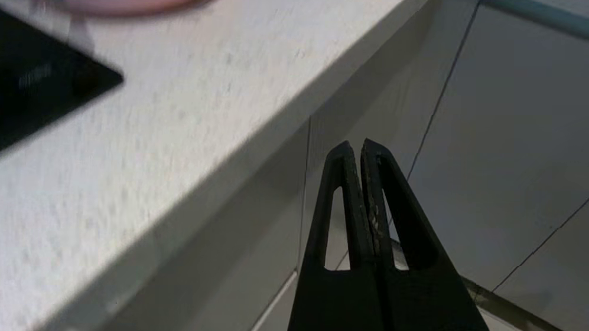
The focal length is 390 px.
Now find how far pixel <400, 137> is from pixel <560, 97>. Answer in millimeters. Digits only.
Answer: 307
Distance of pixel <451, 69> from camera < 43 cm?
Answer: no
